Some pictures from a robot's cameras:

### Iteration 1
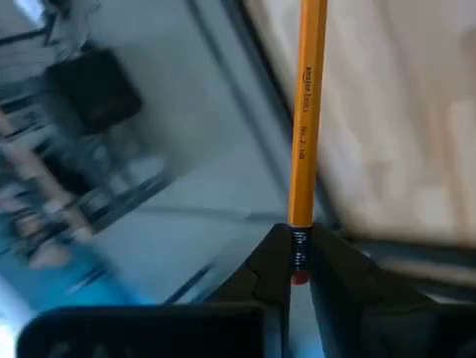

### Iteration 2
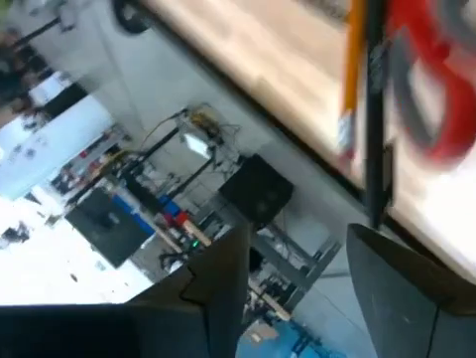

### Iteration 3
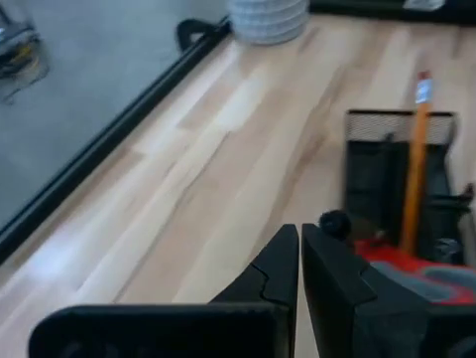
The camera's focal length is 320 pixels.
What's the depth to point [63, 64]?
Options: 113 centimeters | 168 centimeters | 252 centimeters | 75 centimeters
252 centimeters
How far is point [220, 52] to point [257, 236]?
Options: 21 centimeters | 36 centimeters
36 centimeters
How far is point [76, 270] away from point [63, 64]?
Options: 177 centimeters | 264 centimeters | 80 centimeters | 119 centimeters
264 centimeters
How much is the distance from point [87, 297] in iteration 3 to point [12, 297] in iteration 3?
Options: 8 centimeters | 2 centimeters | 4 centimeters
8 centimeters
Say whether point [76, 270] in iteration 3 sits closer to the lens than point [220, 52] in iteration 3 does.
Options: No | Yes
Yes
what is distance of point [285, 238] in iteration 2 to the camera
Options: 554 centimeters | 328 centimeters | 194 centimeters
328 centimeters
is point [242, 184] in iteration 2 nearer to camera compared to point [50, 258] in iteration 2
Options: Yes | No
Yes
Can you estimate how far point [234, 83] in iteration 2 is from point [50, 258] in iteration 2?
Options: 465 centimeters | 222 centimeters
465 centimeters
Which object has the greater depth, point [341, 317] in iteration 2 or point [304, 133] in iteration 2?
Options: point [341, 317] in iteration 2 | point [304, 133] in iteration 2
point [341, 317] in iteration 2
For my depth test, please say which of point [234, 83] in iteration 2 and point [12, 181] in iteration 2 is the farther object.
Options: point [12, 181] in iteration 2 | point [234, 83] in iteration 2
point [12, 181] in iteration 2
